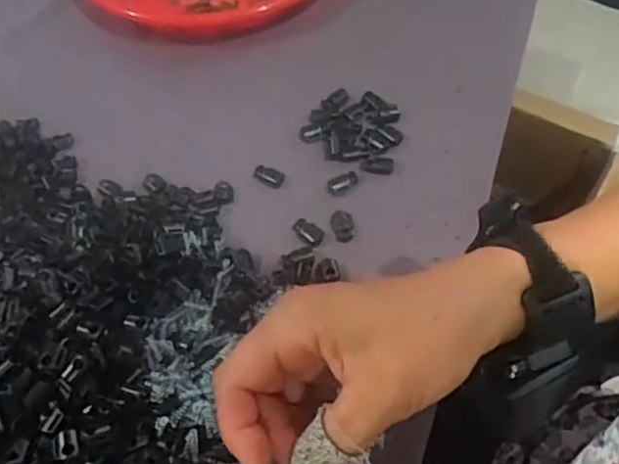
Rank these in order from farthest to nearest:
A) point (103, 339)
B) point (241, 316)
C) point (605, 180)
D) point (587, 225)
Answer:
point (605, 180)
point (241, 316)
point (103, 339)
point (587, 225)

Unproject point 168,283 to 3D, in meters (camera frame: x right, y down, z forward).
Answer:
(-0.081, 0.030, 0.354)

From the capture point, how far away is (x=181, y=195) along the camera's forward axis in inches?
16.54

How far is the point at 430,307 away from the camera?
0.843 ft

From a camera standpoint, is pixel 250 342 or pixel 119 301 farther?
pixel 119 301

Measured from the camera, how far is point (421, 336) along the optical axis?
9.77 inches

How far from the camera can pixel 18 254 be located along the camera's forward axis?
0.380 meters

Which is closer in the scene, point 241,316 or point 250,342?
point 250,342

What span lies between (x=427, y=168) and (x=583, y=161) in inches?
21.25

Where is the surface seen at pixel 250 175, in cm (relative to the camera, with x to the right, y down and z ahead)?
(-4.2, -4.0, 43.6)

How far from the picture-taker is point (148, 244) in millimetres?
372

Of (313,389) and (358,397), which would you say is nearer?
(358,397)

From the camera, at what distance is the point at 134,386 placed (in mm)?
325

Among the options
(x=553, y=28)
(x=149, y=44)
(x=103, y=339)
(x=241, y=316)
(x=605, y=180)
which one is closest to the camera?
(x=103, y=339)

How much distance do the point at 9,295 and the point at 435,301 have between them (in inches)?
9.51

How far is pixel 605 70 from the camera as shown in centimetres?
137.2

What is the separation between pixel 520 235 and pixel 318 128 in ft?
0.680

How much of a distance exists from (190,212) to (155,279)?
0.070 m

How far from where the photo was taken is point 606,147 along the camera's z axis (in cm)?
82.3

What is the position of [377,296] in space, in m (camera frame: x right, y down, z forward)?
(0.030, 0.028, 0.265)

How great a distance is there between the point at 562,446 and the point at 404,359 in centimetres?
22.1

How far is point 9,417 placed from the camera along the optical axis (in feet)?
0.994

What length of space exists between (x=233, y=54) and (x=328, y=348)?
345mm
